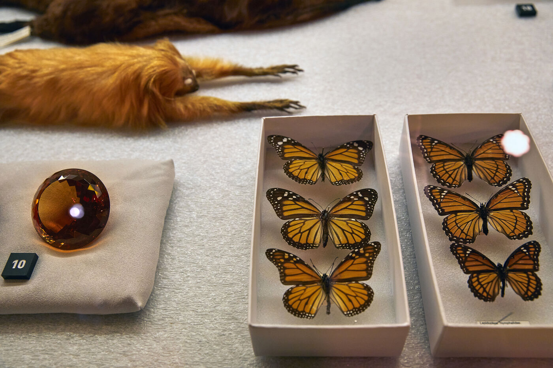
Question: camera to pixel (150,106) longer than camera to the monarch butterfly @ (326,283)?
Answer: yep

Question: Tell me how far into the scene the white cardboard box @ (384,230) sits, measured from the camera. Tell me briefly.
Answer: Somewhere near 586 millimeters.

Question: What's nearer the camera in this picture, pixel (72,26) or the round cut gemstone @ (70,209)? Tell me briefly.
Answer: the round cut gemstone @ (70,209)

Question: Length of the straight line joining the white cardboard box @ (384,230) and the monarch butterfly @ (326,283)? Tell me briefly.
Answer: It's about 90 millimeters.

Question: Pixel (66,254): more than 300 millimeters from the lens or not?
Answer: yep

